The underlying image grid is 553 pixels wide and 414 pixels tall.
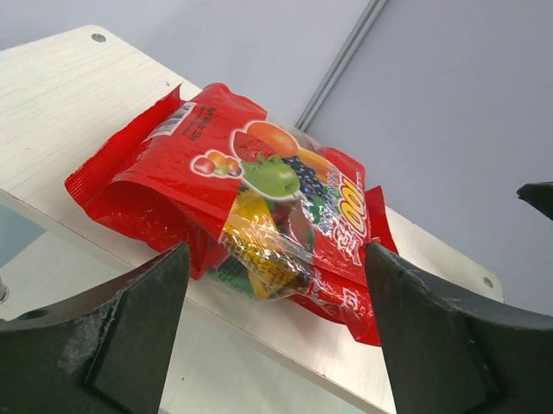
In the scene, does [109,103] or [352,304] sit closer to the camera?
[352,304]

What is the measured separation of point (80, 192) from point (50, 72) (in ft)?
0.554

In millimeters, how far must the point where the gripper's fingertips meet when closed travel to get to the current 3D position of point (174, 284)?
45

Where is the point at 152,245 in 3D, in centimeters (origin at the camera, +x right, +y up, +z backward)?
(-7.1, -2.0, -18.9)

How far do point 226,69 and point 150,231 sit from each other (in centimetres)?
53.4

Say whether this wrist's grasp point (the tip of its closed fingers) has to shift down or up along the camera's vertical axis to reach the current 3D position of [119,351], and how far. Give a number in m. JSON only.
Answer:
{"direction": "down", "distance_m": 0.018}

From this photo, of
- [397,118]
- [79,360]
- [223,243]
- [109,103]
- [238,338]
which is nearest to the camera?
[79,360]

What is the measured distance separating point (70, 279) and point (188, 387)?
0.696 ft

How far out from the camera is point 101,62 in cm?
30.2

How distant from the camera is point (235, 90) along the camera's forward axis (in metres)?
0.705

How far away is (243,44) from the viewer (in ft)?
2.014

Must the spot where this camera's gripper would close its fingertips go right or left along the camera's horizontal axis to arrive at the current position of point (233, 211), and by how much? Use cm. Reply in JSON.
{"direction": "left", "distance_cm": 2.1}

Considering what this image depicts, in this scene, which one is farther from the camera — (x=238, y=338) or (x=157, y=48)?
(x=157, y=48)

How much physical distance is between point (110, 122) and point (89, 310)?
228 millimetres

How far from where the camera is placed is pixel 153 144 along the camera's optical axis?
0.182 metres

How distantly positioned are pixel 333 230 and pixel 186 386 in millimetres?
350

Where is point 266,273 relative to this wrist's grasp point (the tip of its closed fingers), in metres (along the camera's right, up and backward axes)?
(-0.005, -0.015, -0.022)

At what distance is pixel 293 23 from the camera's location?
2.145 feet

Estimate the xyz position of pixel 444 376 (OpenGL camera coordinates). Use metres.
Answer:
(0.039, -0.039, -0.079)

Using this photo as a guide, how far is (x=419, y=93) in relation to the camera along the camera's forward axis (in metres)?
0.770

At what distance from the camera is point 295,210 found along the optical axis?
18.9 centimetres

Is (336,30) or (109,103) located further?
(336,30)

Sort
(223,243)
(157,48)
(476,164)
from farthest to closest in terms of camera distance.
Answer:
(476,164)
(157,48)
(223,243)

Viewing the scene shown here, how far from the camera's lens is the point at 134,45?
0.481 meters

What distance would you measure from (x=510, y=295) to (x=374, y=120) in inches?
20.64

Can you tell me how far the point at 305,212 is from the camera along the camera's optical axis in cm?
19.3

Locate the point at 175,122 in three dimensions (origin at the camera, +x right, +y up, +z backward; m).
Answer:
(-0.061, 0.052, -0.200)
